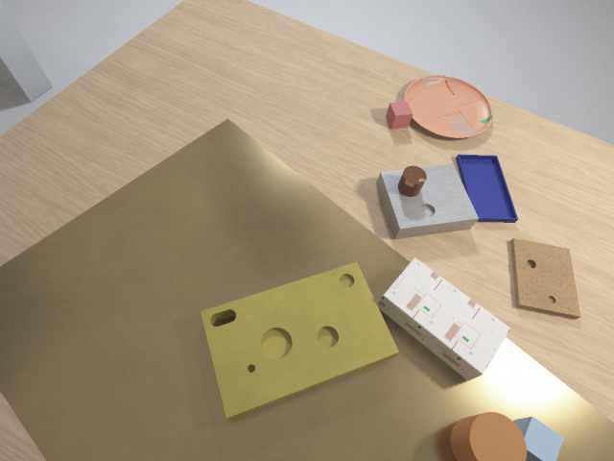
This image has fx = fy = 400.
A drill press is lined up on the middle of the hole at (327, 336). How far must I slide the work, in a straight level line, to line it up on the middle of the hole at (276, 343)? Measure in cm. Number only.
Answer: 6
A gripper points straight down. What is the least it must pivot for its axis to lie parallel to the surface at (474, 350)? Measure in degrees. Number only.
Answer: 90
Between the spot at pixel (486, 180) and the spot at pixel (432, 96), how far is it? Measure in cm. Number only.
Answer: 19
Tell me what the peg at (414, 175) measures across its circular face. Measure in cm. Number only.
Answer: 3
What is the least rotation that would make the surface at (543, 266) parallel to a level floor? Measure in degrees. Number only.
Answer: 0
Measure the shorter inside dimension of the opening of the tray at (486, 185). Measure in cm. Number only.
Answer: 6
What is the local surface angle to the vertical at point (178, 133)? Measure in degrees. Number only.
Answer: 90
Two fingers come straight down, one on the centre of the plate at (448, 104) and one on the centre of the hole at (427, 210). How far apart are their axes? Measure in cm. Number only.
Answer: 24
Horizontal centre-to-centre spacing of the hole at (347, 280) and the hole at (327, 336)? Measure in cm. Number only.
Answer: 7
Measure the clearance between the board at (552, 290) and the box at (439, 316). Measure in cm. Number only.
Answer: 6
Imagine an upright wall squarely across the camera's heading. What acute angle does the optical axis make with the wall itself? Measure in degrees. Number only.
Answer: 30
